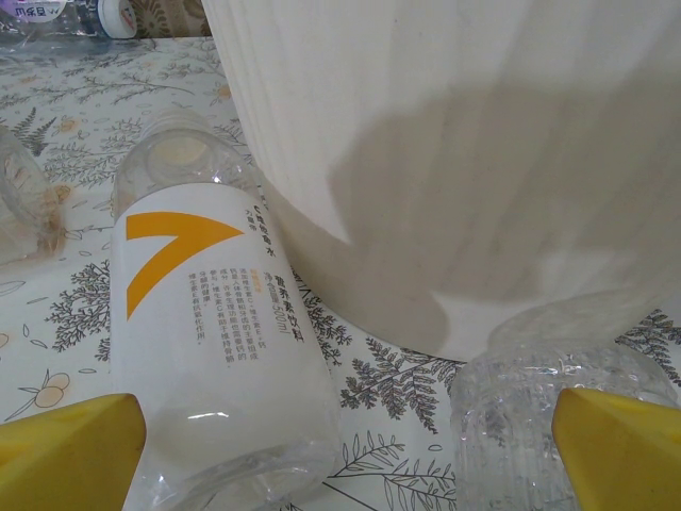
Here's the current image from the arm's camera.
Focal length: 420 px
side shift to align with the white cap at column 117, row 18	19.1 cm left
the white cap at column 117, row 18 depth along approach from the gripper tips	33.4 cm
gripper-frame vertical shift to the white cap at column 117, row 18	10.6 cm up
